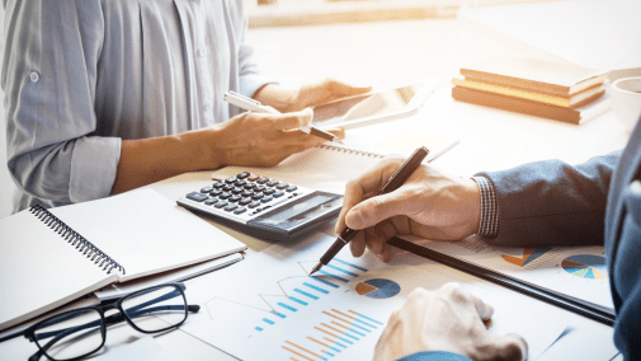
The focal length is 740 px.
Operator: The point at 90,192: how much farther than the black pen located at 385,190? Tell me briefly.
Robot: The gap is 13.7 centimetres.
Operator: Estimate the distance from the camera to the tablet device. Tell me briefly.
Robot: Approximately 89.9 centimetres.
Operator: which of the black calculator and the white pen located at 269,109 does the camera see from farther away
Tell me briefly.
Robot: That's the white pen.
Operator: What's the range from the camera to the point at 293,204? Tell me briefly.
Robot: I'd say 71.9 centimetres.
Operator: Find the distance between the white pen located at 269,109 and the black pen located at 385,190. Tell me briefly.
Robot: I get 27.4 centimetres.
